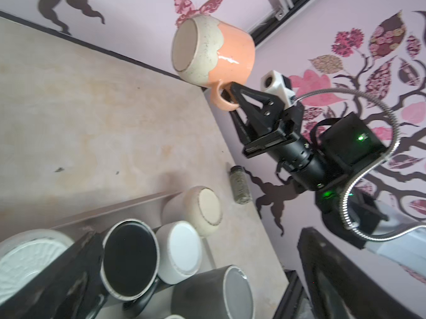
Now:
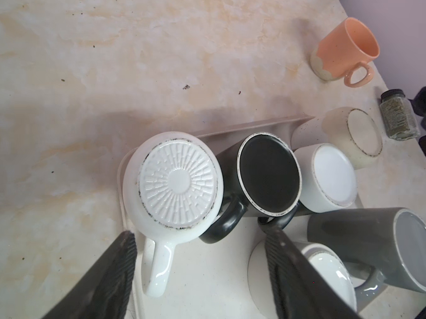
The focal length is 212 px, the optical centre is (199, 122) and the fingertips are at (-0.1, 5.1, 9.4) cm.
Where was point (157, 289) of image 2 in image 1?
out of view
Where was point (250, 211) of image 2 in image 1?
[110, 300]
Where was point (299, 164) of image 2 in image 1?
[158, 244]
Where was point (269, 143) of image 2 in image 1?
[133, 229]
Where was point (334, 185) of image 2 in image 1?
[184, 257]
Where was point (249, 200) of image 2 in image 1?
[108, 290]
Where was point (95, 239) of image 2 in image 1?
out of view
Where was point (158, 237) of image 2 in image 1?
out of view
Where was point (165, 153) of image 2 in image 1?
[20, 257]
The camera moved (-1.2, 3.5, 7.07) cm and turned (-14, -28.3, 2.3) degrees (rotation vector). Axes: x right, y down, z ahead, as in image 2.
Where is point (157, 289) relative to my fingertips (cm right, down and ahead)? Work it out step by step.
Same point in image 1: out of view, so can't triangulate
Estimated depth ≈ 16.6 cm
Right of the camera ≈ -3.3 cm
Down from the camera ≈ 12.3 cm
Offset = (right, down, depth) - fingertips = (-3.3, 12.3, 16.6) - (-0.1, 5.1, 9.4) = (-3.2, 7.2, 7.2) cm
Between the fingers? no
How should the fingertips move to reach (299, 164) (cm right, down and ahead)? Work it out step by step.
Same point in image 1: (158, 244)
Lens distortion: small
Corrected for the turn = (158, 244) rotated by (14, 28.3, -2.3) degrees = (268, 184)
Shift in x = 268 - 299 = -31 px
Pixels from centre = 268 - 199 = 69 px
Depth = (focal length · move right - pixels from centre · move ahead) / shift = (212 · (-1.2) - 69 · 7.07) / (-31) = (-254.4 - 487.83) / (-31) = -742.23 / (-31) = 23.9 cm
Right of the camera ≈ 11.2 cm
Down from the camera ≈ 4.5 cm
Offset = (right, down, depth) - fingertips = (11.2, 4.5, 23.9) - (-0.1, 5.1, 9.4) = (11.3, -0.6, 14.5) cm
Between the fingers? no
